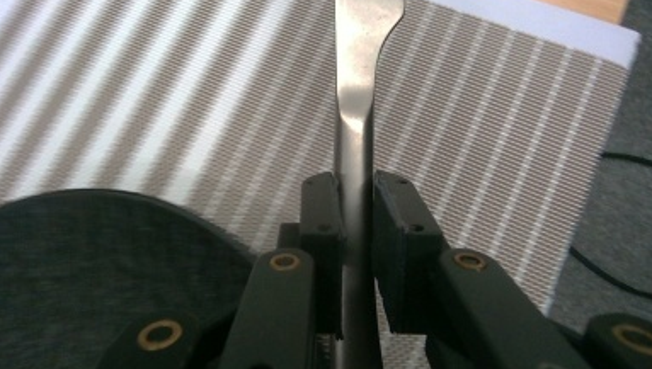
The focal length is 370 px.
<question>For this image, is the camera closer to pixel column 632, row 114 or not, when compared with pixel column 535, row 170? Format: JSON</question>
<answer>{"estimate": false}</answer>
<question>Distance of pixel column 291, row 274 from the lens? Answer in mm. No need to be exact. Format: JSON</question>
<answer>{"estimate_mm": 67}</answer>
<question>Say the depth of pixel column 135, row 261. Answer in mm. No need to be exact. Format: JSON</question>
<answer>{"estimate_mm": 143}</answer>
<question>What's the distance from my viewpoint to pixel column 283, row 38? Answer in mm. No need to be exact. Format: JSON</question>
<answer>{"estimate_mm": 176}</answer>
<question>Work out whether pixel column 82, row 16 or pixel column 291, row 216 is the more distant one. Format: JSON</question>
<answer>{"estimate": "pixel column 82, row 16"}</answer>
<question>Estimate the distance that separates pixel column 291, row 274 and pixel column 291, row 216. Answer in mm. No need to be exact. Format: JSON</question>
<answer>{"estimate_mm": 92}</answer>
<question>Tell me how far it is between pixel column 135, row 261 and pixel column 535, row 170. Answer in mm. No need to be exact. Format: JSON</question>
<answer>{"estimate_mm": 168}</answer>
